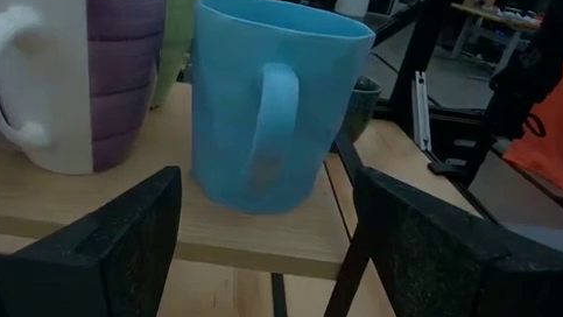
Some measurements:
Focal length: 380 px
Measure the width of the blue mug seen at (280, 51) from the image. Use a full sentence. The blue mug seen at (280, 51) measures 73 mm across.
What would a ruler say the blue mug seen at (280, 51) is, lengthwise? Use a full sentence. The true length of the blue mug seen at (280, 51), not its pixel size, is 121 mm.
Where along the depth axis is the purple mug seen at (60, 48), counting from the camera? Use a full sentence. From the viewpoint of this photo, the purple mug seen at (60, 48) is 158 mm away.
